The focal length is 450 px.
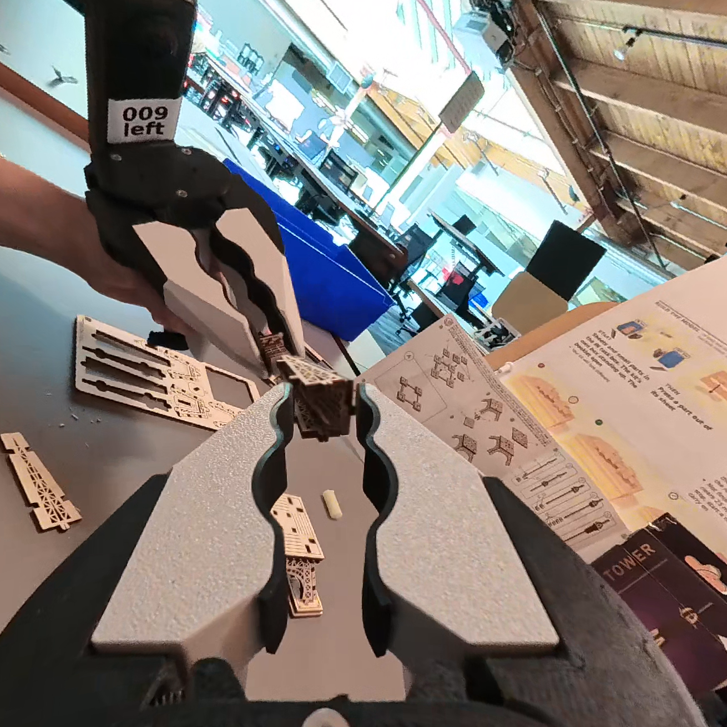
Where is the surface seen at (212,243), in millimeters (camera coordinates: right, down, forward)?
(-85, -63, 249)

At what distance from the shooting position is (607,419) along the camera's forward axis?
1.455 ft

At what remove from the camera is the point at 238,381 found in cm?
42.5

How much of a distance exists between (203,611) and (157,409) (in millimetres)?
275

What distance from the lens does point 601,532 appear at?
356 mm

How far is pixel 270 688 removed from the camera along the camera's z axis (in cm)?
20.3

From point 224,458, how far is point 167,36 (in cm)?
21.7

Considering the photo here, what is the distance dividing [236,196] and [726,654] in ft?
1.361

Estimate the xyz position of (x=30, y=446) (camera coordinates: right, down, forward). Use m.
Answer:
(-0.177, 0.044, 0.217)

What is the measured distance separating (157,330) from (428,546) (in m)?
0.384

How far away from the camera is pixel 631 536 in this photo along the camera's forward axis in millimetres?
337

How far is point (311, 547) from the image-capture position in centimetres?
25.2

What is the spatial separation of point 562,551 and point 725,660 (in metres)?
0.324

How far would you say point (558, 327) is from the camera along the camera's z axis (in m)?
0.533

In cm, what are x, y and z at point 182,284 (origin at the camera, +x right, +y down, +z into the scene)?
(-8.7, -3.5, 21.1)

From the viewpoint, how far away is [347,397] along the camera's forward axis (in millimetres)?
143

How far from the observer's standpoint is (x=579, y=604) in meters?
0.067
